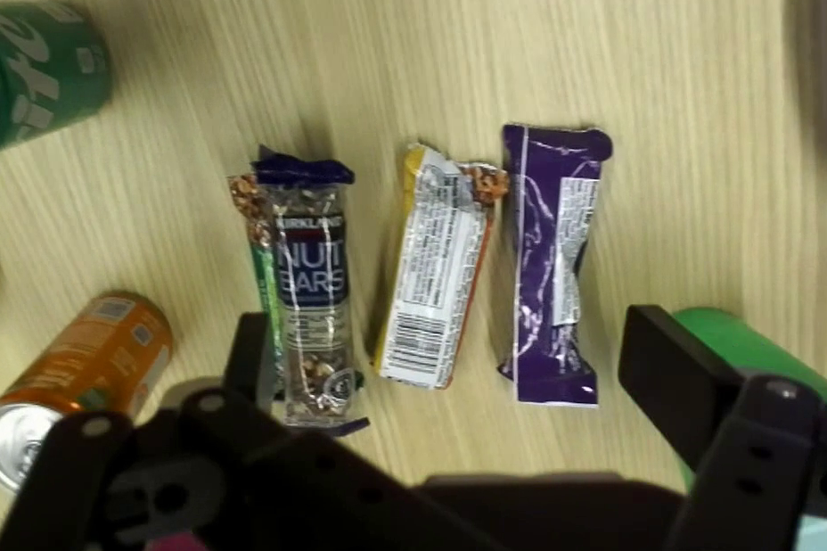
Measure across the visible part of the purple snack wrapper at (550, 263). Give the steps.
Actual size ≈ 13.3 cm
Opposite edges: (542, 403), (558, 129)
Size in the image = √((558 − 542)² + (403 − 129)²) = 274 px
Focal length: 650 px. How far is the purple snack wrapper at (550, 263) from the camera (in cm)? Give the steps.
Depth = focal length × actual size ÷ size in the image = 650 × 13.3 ÷ 274 = 31.6 cm
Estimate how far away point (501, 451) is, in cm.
37.9
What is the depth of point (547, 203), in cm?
30.3
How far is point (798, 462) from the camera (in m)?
0.089
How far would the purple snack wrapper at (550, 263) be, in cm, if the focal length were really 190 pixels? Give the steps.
Depth = focal length × actual size ÷ size in the image = 190 × 13.3 ÷ 274 = 9.2 cm
